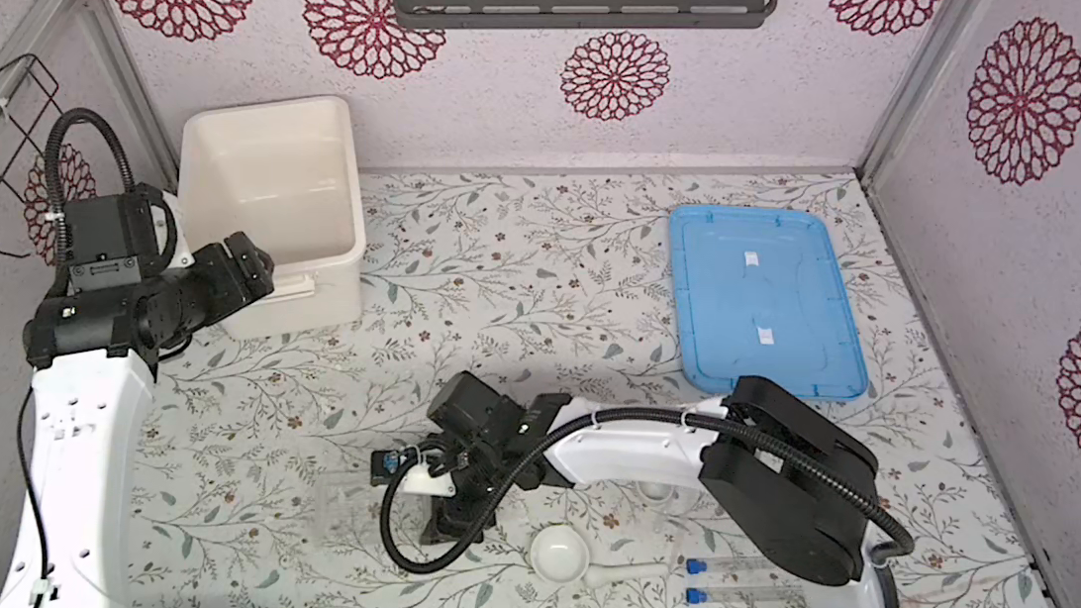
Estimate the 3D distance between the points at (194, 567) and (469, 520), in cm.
32.8
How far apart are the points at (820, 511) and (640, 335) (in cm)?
53.8
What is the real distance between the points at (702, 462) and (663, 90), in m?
0.774
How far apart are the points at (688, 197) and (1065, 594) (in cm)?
69.4
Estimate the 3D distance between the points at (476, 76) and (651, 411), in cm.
69.7
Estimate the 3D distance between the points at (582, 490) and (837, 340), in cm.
42.5
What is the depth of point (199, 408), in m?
0.970
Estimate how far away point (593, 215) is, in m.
1.186
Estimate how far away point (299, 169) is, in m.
1.146
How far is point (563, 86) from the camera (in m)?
1.167
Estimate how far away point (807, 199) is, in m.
1.209
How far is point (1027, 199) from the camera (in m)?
0.940
